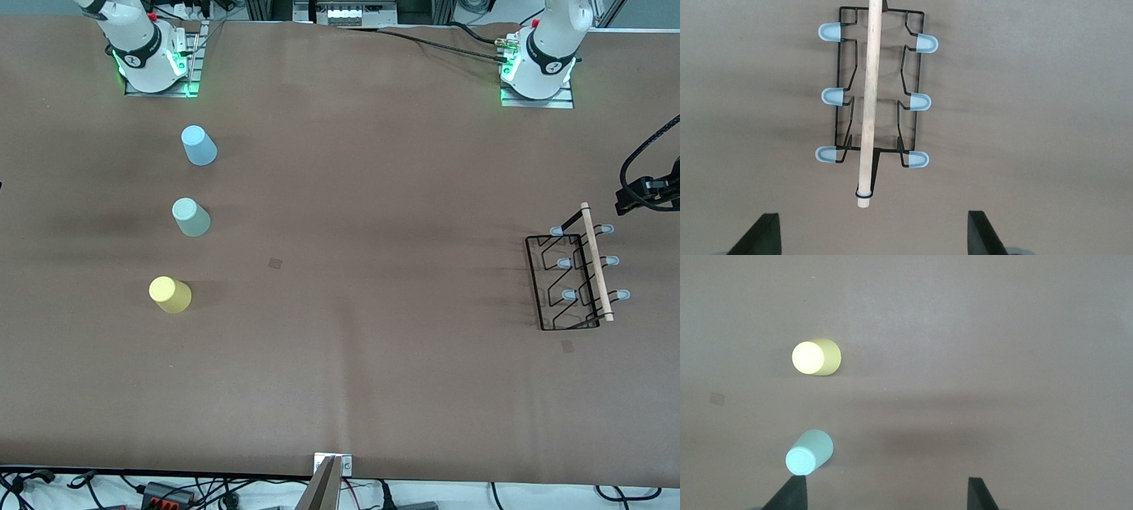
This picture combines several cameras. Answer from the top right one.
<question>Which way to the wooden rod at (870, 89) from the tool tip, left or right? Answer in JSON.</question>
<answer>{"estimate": "left"}</answer>
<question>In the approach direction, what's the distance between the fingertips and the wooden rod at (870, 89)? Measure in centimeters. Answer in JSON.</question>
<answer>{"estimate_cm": 17.9}</answer>
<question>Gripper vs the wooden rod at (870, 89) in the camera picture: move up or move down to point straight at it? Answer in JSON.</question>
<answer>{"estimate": "up"}</answer>
